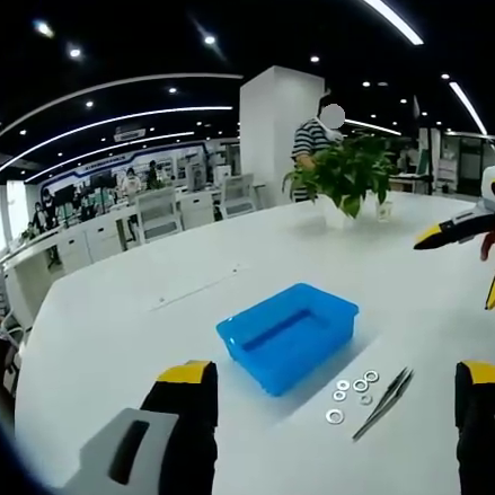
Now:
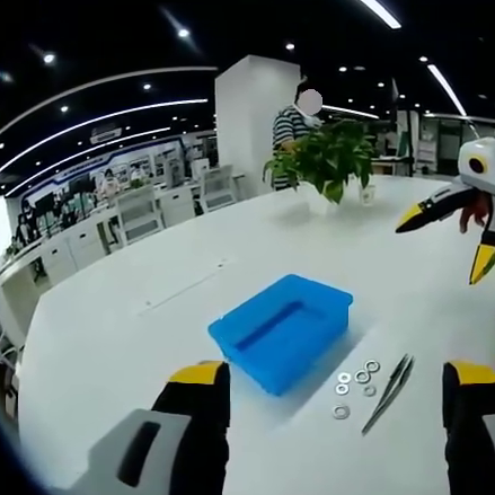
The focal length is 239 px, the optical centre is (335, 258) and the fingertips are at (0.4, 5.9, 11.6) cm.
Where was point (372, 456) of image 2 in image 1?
[364, 461]
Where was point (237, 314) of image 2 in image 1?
[246, 316]
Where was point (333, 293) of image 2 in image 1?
[340, 303]
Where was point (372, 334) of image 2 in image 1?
[375, 345]
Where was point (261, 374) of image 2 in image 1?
[262, 375]
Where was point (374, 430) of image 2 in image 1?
[365, 437]
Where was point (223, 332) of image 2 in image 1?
[232, 332]
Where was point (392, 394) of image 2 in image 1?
[388, 404]
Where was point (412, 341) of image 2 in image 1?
[414, 354]
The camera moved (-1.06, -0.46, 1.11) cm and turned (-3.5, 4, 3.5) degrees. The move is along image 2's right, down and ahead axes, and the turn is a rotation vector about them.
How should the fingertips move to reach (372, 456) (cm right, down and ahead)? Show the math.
Same point in image 1: (364, 461)
Lens distortion: too large to triangulate
Estimated depth ~ 16.7 cm
Right of the camera ~ 3.5 cm
Down from the camera ~ 18.8 cm
From the fingertips = (right, down, depth) - fingertips = (3.5, 18.8, 16.7) - (0.4, 5.9, 11.6) = (3.1, 12.9, 5.1) cm
Would closing now pinch that exact spot? no
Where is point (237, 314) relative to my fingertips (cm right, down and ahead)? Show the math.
Same point in image 1: (246, 316)
Lens distortion: small
Corrected for the turn = (246, 316) rotated by (3.5, -4, -3.5) degrees = (231, 308)
Disparity in x = 231 - 237 = -6 px, too small to triangulate
Estimated depth ~ 30.0 cm
Right of the camera ~ -13.4 cm
Down from the camera ~ 7.6 cm
From the fingertips = (right, down, depth) - fingertips = (-13.4, 7.6, 30.0) - (0.4, 5.9, 11.6) = (-13.8, 1.7, 18.4) cm
Would closing now pinch that exact spot? no
